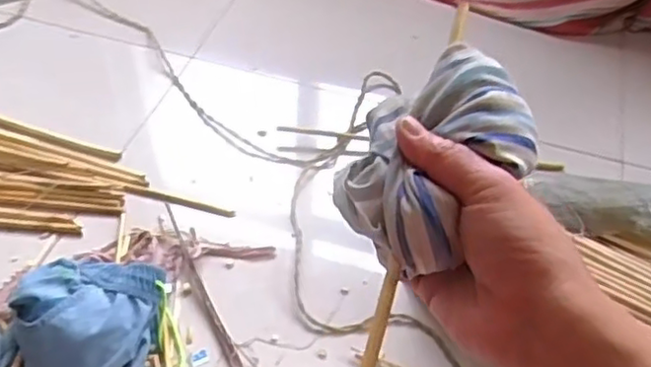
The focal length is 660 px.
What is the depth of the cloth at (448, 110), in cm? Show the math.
Edges: (508, 73), (375, 249)
Physical size ≈ 10.9 cm
Size in pixels = √((508 − 375)² + (249 − 73)²) = 221 px
Depth = focal length × physical size / size in pixels = 660 × 10.9 / 221 = 32.6 cm
